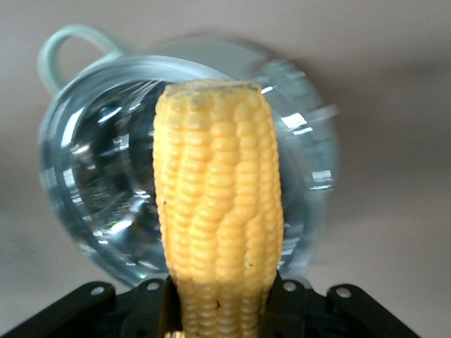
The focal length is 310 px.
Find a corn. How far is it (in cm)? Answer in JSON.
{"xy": [217, 179], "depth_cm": 10.6}
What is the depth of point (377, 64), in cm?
29.9
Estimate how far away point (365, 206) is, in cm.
36.0
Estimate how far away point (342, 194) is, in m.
0.361
